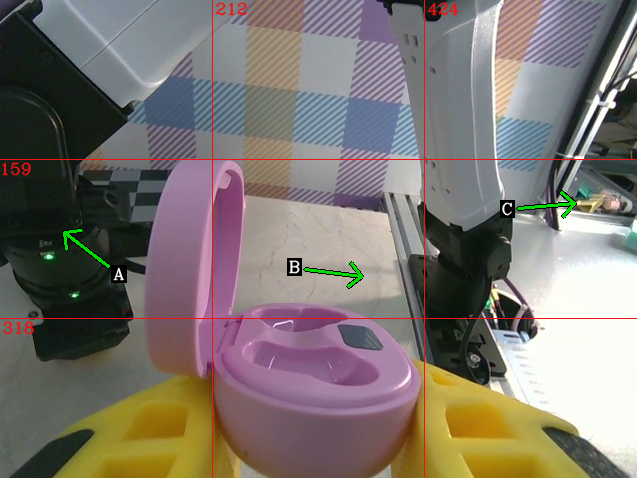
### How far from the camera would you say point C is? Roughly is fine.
0.77 meters

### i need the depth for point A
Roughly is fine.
0.21 meters

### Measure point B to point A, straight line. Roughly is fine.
0.36 meters

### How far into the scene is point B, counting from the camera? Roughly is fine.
0.51 meters

